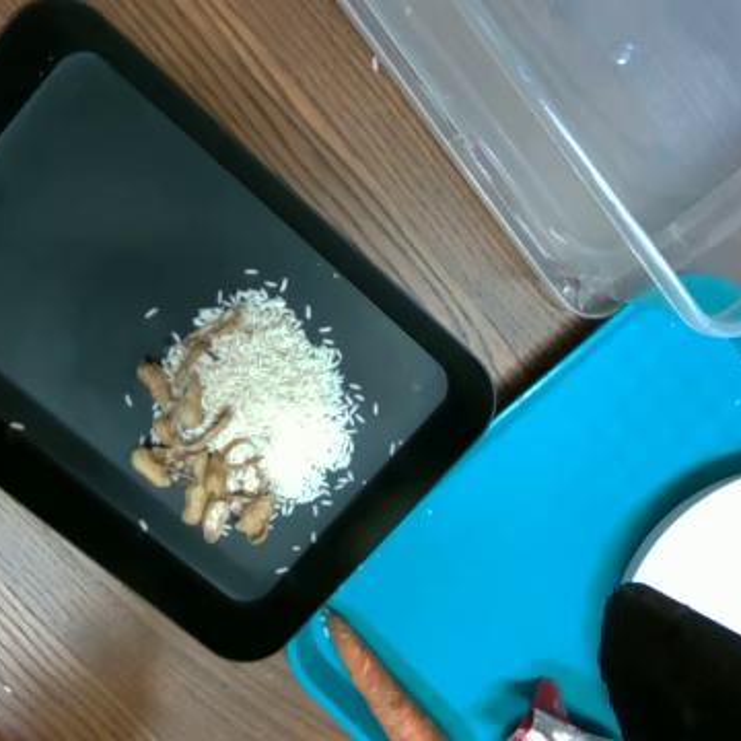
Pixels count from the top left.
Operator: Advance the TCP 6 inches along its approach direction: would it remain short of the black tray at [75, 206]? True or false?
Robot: true
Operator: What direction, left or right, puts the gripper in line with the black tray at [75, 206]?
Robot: left
